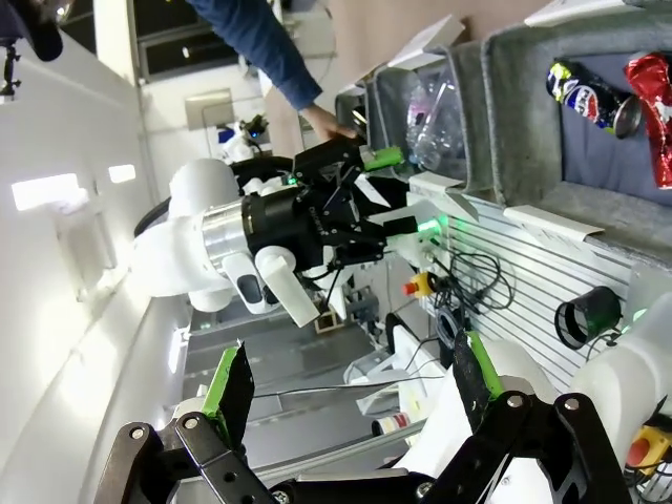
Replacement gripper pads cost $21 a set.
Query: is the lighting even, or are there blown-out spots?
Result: It's uneven, with the lights and parts of the white wall on the left blown out.
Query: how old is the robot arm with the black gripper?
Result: Can't tell its age from the photo.
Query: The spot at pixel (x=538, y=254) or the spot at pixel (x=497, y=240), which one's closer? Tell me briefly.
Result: The closer one is the spot at pixel (x=538, y=254).
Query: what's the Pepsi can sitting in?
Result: a grey fabric bin
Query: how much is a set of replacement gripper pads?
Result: A set costs $21.
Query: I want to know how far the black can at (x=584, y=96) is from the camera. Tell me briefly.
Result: I'd say 32.1 cm.
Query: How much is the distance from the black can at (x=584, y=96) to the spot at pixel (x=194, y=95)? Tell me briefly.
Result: About 579.8 cm, straight-line.
